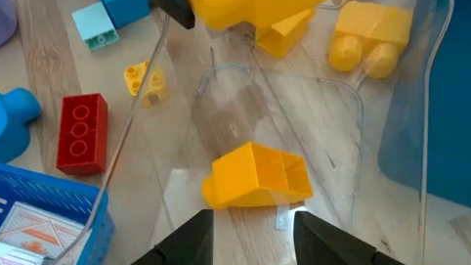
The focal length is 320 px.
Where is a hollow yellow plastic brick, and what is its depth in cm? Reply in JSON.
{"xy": [373, 25], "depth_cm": 27.0}
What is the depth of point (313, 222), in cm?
9.4
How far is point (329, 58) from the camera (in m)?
0.283
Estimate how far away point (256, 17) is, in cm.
14.4
